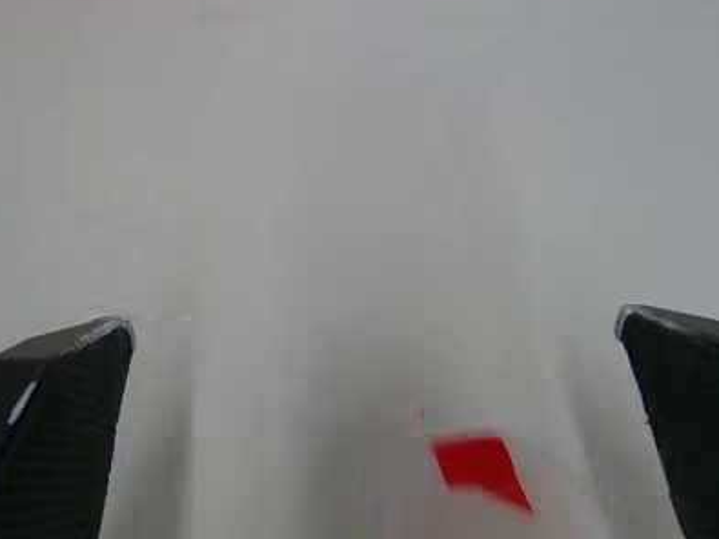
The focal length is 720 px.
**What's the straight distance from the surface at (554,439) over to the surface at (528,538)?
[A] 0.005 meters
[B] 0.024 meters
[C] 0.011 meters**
[B] 0.024 meters

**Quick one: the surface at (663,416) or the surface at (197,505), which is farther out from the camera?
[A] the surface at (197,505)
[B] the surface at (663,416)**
[A] the surface at (197,505)

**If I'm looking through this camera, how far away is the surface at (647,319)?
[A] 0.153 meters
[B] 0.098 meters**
[B] 0.098 meters

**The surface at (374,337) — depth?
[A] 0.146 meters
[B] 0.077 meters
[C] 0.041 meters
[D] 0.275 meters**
[A] 0.146 meters

